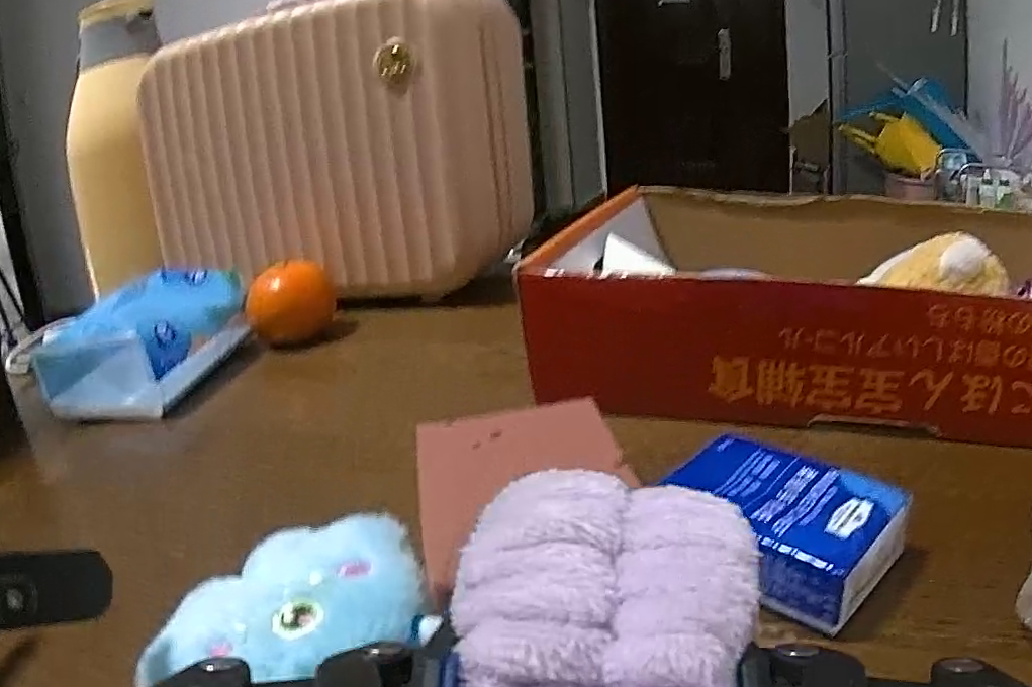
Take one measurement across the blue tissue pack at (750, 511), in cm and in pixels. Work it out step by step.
Physical span ≈ 7.9 cm
Opposite edges: (669, 474), (885, 573)
Span in pixels = √((885 - 669)² + (573 - 474)²) = 238 px
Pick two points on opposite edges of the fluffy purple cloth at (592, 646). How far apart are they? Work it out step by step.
Physical span ≈ 4.3 cm
Opposite edges: (457, 642), (743, 652)
Span in pixels = √((743 - 457)² + (652 - 642)²) = 286 px
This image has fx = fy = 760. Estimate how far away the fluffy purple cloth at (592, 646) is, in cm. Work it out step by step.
Distance from the camera = focal length · physical span / span in pixels = 760 · 4.3 / 286 = 11.4 cm
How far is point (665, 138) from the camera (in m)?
4.56
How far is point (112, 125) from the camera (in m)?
0.53
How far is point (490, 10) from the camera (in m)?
0.48
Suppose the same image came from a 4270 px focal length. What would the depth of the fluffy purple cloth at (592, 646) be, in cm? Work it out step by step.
Distance from the camera = focal length · physical span / span in pixels = 4270 · 4.3 / 286 = 64.2 cm
